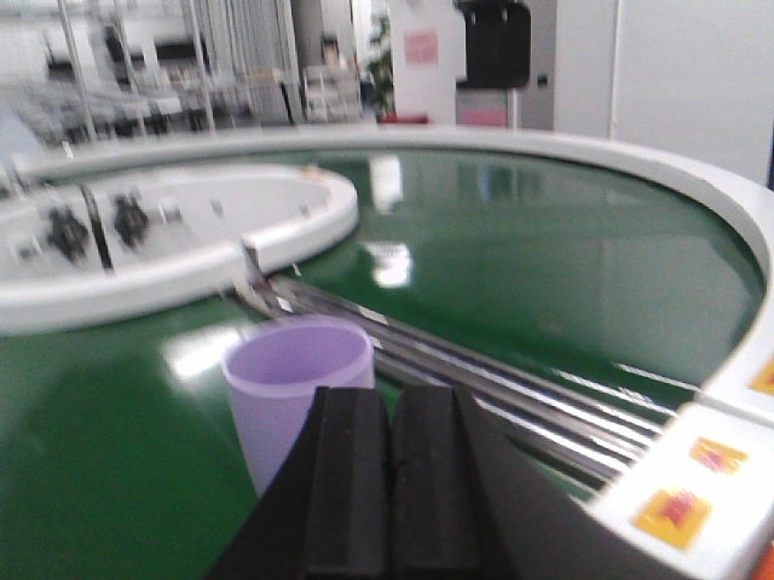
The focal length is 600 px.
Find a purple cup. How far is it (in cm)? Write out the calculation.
Pixel: (294, 355)
Endpoints: (237, 430), (351, 322)
Size in the image = √((351 − 237)² + (430 − 322)²) = 157 px
True size ≈ 8.5 cm
Depth = focal length × true size / size in the image = 600 × 8.5 / 157 = 32.5 cm
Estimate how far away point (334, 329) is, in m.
0.343
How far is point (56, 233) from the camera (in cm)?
101.7
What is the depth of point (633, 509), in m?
0.280
